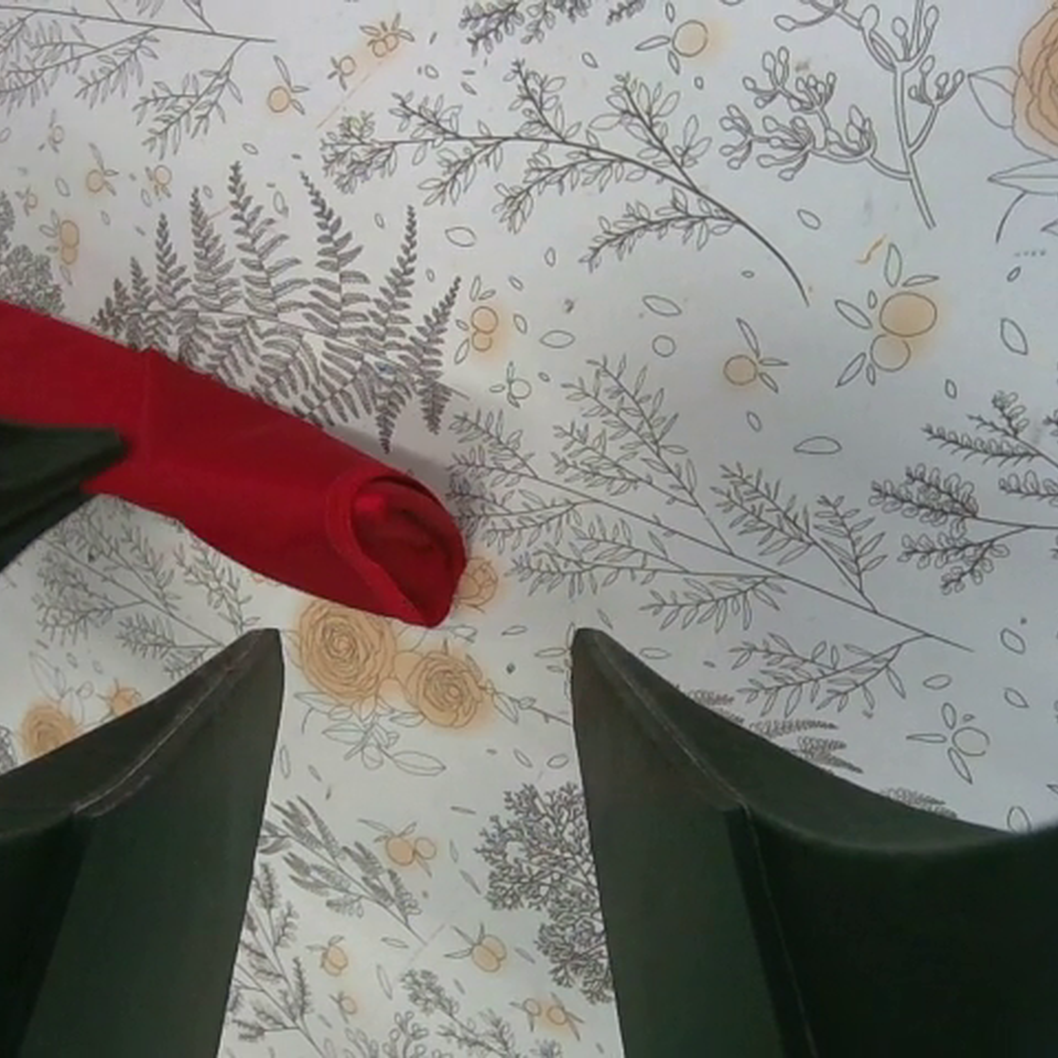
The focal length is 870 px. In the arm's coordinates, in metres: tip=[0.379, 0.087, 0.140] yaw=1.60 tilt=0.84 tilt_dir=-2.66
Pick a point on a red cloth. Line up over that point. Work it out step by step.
Red cloth: pixel (272, 490)
Going straight down, the gripper lands at: (614, 549)
Error right in the picture: about -0.099 m
Error up in the picture: about 0.017 m
Picture right, in the arm's axes = (cos(yaw), sin(yaw)) = (cos(1.60), sin(1.60)) = (-0.029, 1.000)
Picture up, in the arm's axes = (-sin(yaw), cos(yaw)) = (-1.000, -0.029)
Move = error right * picture right + error up * picture up = -0.099 * (-0.029, 1.000) + 0.017 * (-1.000, -0.029) = (-0.014, -0.099) m
New position = tip + move = (0.379, 0.087) + (-0.014, -0.099) = (0.365, -0.012) m
Distance to move = sqrt((-0.014)^2 + (-0.099)^2) = 0.100 m
Lined up before the move (within 0.02 m)? 0.100 >= 0.02, so no
